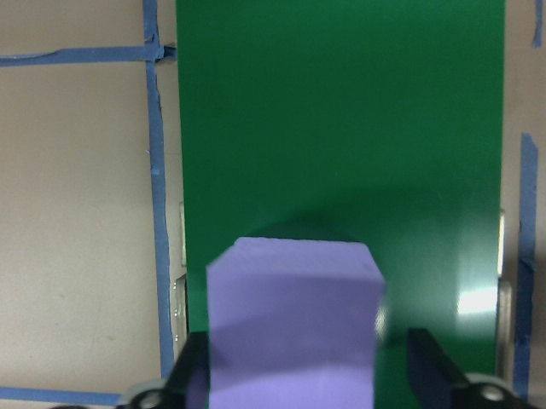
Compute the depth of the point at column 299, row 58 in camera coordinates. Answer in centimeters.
18.3
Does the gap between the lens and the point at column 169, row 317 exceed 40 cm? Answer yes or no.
no
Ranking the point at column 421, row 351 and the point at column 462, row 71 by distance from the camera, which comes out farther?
point at column 462, row 71
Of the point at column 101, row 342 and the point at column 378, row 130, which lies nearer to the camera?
point at column 378, row 130
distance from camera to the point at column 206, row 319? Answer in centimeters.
19.9
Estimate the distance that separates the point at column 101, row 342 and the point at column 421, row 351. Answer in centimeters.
23.6
